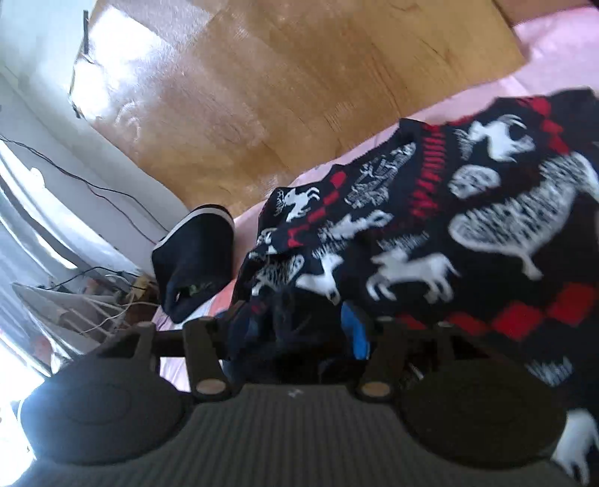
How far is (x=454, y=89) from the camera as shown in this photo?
284 millimetres

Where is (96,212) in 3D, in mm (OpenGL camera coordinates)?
(-641, 121, -679)

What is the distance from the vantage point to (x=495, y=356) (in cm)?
6.4

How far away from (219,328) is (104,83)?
0.560m

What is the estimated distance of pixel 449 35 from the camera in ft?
0.740

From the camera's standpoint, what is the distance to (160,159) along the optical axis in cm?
50.5

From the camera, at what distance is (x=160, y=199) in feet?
2.197

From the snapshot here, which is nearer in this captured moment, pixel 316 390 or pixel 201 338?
pixel 316 390

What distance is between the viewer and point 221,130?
412 mm

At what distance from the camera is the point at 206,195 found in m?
0.565

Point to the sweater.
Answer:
[468, 210]

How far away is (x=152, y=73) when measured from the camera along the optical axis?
0.332 meters

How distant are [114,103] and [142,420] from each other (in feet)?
1.931

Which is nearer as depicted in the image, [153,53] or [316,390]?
[316,390]

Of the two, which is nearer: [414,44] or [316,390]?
[316,390]

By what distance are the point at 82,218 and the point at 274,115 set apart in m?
0.707

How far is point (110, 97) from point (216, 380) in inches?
23.11

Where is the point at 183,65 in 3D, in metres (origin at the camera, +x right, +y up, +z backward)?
(-0.179, 0.278, -0.317)
